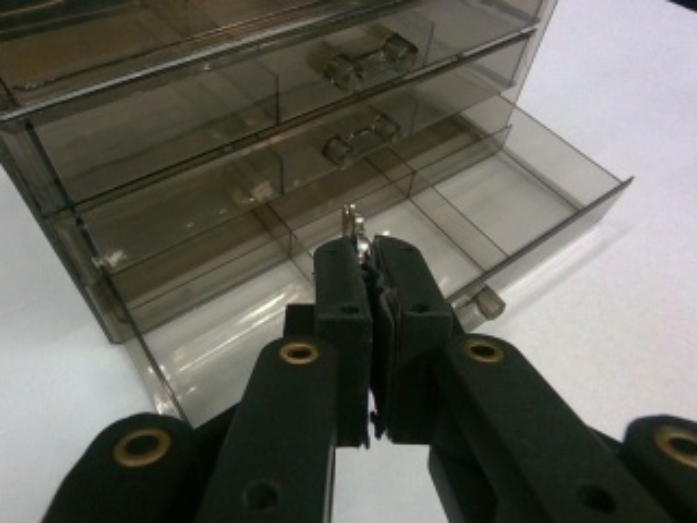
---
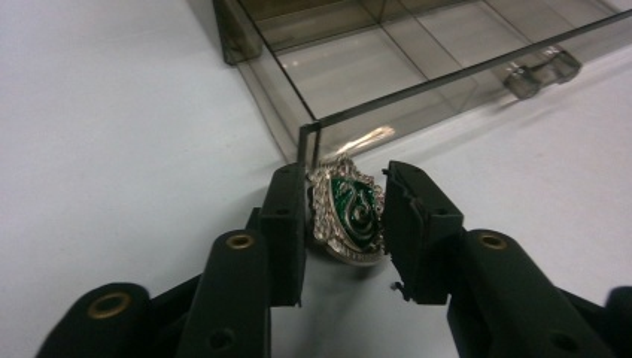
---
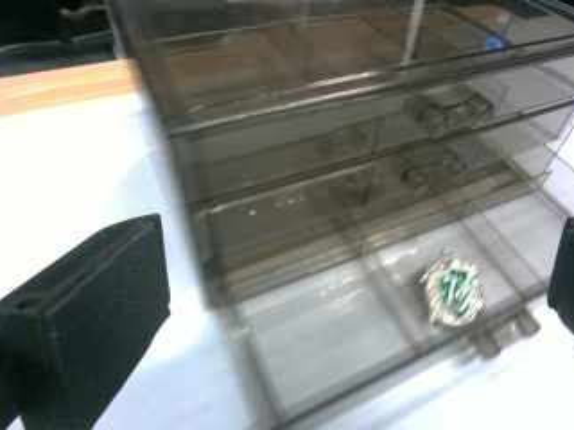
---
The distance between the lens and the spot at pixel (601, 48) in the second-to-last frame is 163mm.
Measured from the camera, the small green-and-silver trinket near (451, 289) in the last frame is 196mm away.
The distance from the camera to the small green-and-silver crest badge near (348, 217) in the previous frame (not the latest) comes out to 96mm.
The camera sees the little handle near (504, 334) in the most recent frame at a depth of 169mm.
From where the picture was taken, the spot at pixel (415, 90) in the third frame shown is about 149mm away.
